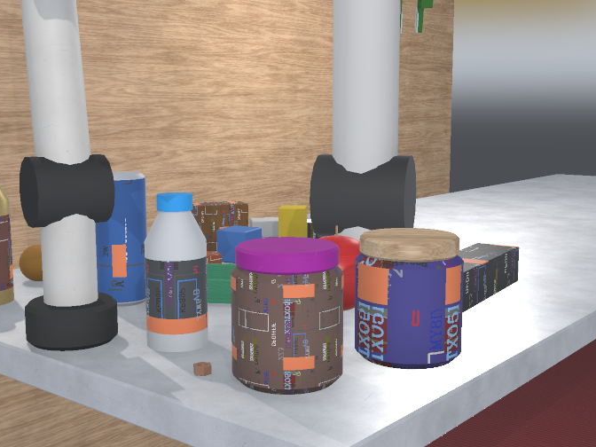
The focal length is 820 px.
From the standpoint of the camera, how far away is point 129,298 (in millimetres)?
823

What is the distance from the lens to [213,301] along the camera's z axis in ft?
2.755

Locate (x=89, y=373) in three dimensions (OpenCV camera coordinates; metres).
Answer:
(-0.160, 0.115, 0.623)

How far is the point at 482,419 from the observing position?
2232 millimetres

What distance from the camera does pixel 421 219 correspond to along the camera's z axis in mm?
1451

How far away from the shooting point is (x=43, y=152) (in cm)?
67.1

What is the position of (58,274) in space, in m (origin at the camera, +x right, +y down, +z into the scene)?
(-0.201, 0.043, 0.679)

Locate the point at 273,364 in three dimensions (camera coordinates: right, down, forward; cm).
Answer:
(-1.7, 9.8, 56.7)

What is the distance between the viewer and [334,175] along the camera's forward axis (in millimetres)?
869

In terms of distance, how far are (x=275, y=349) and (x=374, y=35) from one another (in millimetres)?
406

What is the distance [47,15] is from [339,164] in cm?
34.2

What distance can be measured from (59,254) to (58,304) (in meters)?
0.043

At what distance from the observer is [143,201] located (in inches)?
32.49

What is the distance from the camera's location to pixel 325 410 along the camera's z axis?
1.794ft

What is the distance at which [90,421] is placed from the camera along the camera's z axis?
5.161 feet

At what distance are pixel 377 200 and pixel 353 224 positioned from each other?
0.040 metres

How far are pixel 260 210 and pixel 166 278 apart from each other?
1.246m
